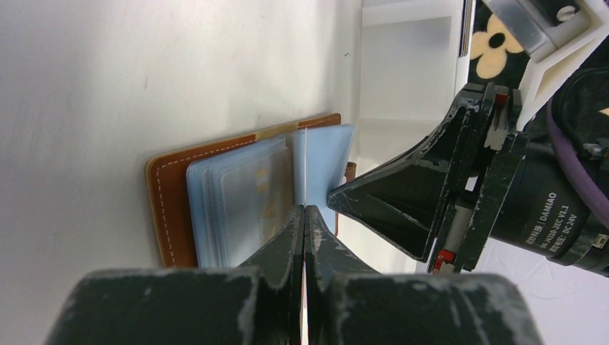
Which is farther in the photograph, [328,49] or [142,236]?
[328,49]

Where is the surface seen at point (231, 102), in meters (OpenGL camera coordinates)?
(-0.037, 0.033, -0.146)

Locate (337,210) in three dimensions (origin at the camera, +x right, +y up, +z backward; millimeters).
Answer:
(20, -27, -228)

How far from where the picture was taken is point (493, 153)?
0.481 ft

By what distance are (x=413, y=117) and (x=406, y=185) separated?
0.293 ft

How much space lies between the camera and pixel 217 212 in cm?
13.6

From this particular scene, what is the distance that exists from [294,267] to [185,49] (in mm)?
96

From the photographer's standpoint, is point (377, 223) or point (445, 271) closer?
point (445, 271)

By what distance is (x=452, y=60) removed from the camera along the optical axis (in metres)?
0.232

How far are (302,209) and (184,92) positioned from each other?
0.225ft

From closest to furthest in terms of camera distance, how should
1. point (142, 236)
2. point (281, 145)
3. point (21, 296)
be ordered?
point (21, 296)
point (142, 236)
point (281, 145)

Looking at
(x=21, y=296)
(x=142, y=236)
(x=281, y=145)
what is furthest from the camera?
(x=281, y=145)

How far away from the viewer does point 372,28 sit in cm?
26.2

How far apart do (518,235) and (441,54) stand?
0.146 metres

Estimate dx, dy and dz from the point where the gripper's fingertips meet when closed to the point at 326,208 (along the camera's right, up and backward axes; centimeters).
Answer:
(1.4, -0.7, -8.0)

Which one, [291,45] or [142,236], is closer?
[142,236]

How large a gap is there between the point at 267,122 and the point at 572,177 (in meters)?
0.150

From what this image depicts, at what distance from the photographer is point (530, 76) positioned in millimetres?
139

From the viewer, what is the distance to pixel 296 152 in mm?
186

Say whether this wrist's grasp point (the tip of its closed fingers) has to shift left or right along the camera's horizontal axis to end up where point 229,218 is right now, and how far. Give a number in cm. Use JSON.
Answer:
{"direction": "left", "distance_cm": 3.5}

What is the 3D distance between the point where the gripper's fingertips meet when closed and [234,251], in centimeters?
3.9

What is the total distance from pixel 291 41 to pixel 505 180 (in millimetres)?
135

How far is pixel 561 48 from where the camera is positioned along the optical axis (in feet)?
0.419

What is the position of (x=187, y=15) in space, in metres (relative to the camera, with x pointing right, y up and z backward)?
(-0.048, 0.062, -0.120)

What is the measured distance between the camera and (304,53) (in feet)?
0.644

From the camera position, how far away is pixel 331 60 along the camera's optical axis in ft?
0.749

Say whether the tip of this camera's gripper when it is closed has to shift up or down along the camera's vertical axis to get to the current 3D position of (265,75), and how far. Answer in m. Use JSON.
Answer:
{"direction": "up", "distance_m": 0.071}
